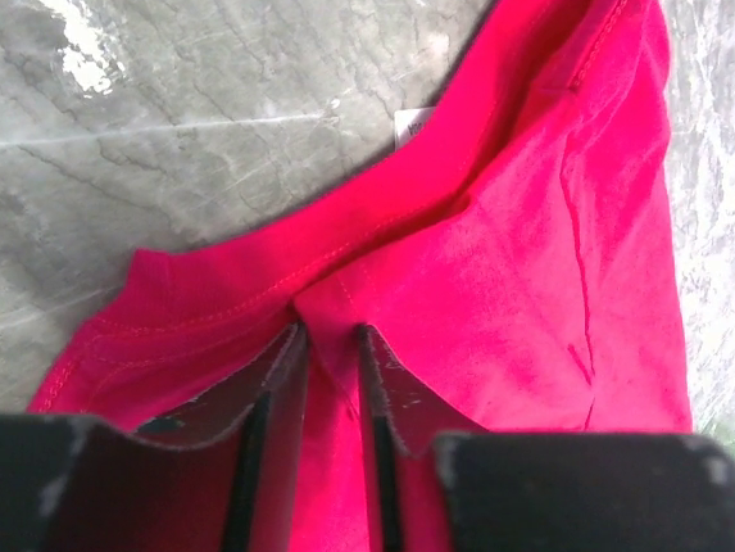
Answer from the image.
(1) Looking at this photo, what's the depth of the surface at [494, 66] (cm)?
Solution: 15.7 cm
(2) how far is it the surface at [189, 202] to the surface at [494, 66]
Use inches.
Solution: 4.0 in
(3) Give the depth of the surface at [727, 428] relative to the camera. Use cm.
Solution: 51.1 cm
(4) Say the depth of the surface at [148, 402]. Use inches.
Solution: 5.1 in
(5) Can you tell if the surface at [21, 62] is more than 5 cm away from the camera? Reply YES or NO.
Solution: YES
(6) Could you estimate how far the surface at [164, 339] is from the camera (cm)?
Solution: 12.6 cm
